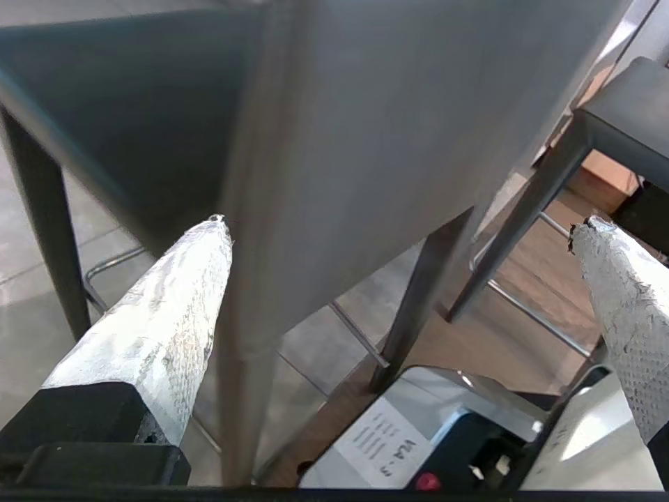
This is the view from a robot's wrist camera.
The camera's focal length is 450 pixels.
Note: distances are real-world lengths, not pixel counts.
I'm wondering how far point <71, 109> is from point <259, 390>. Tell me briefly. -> roughly 31.7cm
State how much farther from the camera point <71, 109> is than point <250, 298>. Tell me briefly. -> I'd say 15.0cm.
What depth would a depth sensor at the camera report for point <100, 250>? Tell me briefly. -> 105.2cm or so.
